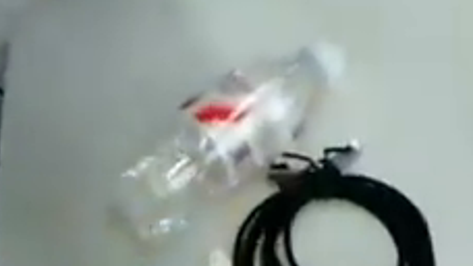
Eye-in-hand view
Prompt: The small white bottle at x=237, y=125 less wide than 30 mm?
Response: No

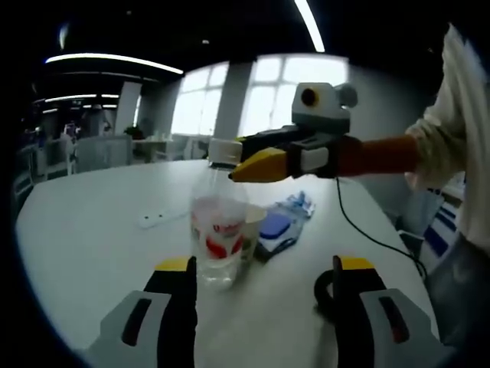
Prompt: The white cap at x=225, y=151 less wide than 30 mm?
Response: Yes

